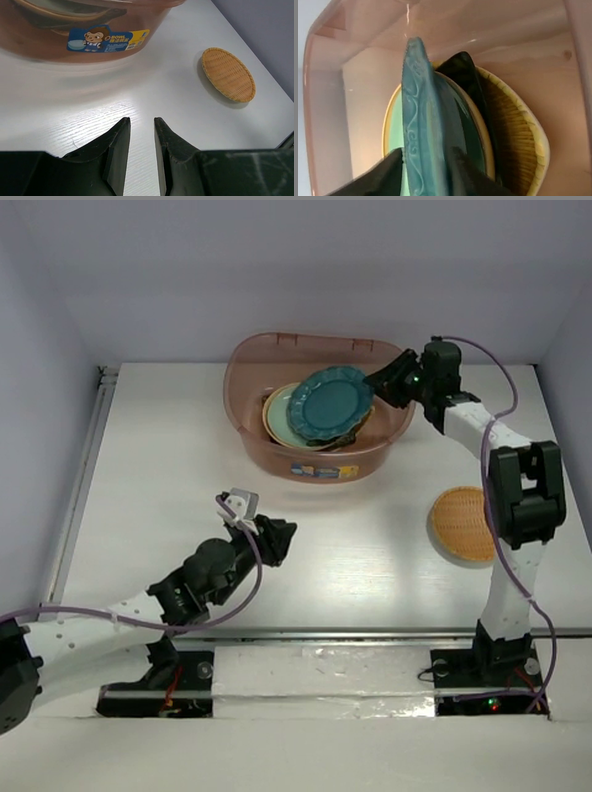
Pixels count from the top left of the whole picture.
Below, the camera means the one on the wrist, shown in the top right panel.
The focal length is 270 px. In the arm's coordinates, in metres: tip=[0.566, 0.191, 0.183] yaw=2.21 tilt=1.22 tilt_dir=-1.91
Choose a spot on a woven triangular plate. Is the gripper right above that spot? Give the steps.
Woven triangular plate: at (516, 137)
Going straight down, the gripper lands at: (427, 152)
Gap right in the picture: about -0.012 m (as if seen from straight overhead; perspective puts the point's pixel right of the landing spot)
Gap up in the picture: about 0.005 m
Picture right, in the arm's axes = (cos(yaw), sin(yaw)) = (cos(2.21), sin(2.21)) = (-0.597, 0.803)
Picture up, in the arm's axes = (-sin(yaw), cos(yaw)) = (-0.803, -0.597)
Move = gap right * picture right + gap up * picture up = -0.012 * (-0.597, 0.803) + 0.005 * (-0.803, -0.597) = (0.003, -0.013) m
Goal = tip + move = (0.566, 0.191) + (0.003, -0.013) = (0.569, 0.178) m
Distance to move = sqrt(0.003^2 + (-0.013)^2) = 0.013 m
Lined up (within 0.02 m)? 0.013 < 0.02, so yes
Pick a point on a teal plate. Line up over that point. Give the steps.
Teal plate: at (425, 190)
Going straight down, the gripper lands at: (427, 152)
Gap right in the picture: about 0.010 m
Gap up in the picture: about -0.018 m
Picture right, in the arm's axes = (cos(yaw), sin(yaw)) = (cos(2.21), sin(2.21)) = (-0.597, 0.803)
Picture up, in the arm's axes = (-sin(yaw), cos(yaw)) = (-0.803, -0.597)
Move = gap right * picture right + gap up * picture up = 0.010 * (-0.597, 0.803) + (-0.018) * (-0.803, -0.597) = (0.008, 0.019) m
Goal = tip + move = (0.566, 0.191) + (0.008, 0.019) = (0.574, 0.210) m
Distance to move = sqrt(0.008^2 + 0.019^2) = 0.021 m
Lined up before the move (within 0.02 m)? 0.021 >= 0.02, so no
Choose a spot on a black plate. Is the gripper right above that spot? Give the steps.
Black plate: at (459, 65)
Going straight down, the gripper lands at: (427, 152)
Gap right in the picture: about -0.071 m (as if seen from straight overhead; perspective puts the point's pixel right of the landing spot)
Gap up in the picture: about 0.072 m
Picture right, in the arm's axes = (cos(yaw), sin(yaw)) = (cos(2.21), sin(2.21)) = (-0.597, 0.803)
Picture up, in the arm's axes = (-sin(yaw), cos(yaw)) = (-0.803, -0.597)
Move = gap right * picture right + gap up * picture up = -0.071 * (-0.597, 0.803) + 0.072 * (-0.803, -0.597) = (-0.015, -0.100) m
Goal = tip + move = (0.566, 0.191) + (-0.015, -0.100) = (0.551, 0.091) m
Distance to move = sqrt((-0.015)^2 + (-0.100)^2) = 0.101 m
Lined up (within 0.02 m)? 0.101 >= 0.02, so no
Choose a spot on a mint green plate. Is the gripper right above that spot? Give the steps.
Mint green plate: at (393, 130)
Going straight down, the gripper lands at: (427, 152)
Gap right in the picture: about -0.193 m
Gap up in the picture: about 0.009 m
Picture right, in the arm's axes = (cos(yaw), sin(yaw)) = (cos(2.21), sin(2.21)) = (-0.597, 0.803)
Picture up, in the arm's axes = (-sin(yaw), cos(yaw)) = (-0.803, -0.597)
Move = gap right * picture right + gap up * picture up = -0.193 * (-0.597, 0.803) + 0.009 * (-0.803, -0.597) = (0.108, -0.160) m
Goal = tip + move = (0.566, 0.191) + (0.108, -0.160) = (0.674, 0.031) m
Distance to move = sqrt(0.108^2 + (-0.160)^2) = 0.193 m
Lined up (within 0.02 m)? 0.193 >= 0.02, so no
